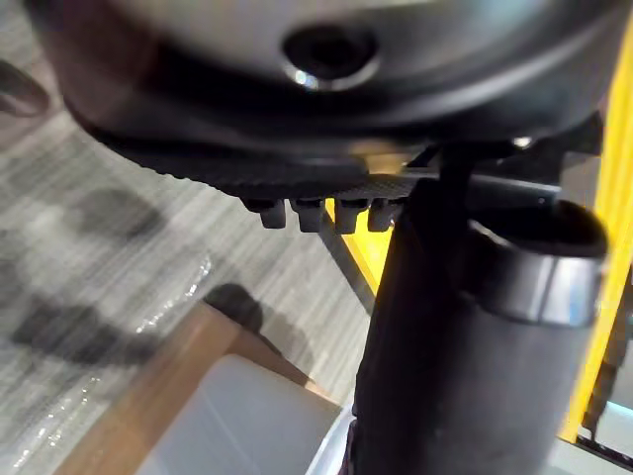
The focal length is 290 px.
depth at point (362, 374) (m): 0.081
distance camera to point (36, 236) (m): 0.506
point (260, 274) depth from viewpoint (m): 0.723
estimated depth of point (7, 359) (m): 0.493
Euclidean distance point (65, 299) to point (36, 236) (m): 0.120
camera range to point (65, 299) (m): 0.531
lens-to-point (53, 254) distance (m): 0.519
